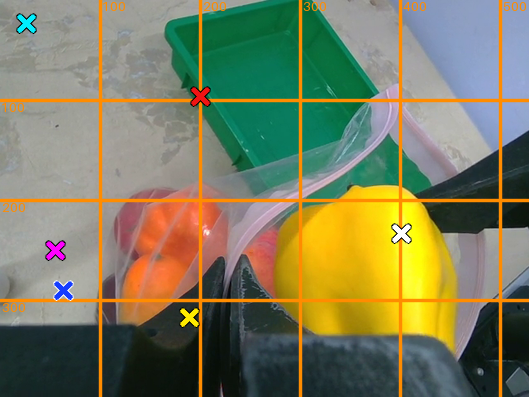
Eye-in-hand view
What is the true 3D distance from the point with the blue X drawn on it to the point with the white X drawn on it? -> 13.2 in.
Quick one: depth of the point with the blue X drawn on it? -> 13.3 in.
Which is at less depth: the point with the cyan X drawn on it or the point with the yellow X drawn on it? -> The point with the yellow X drawn on it.
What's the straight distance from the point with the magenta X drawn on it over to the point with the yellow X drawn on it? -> 13.0 in.
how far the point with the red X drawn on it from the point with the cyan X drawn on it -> 9.1 in.
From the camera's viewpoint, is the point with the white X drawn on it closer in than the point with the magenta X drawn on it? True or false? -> True.
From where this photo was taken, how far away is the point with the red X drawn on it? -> 17.4 in.
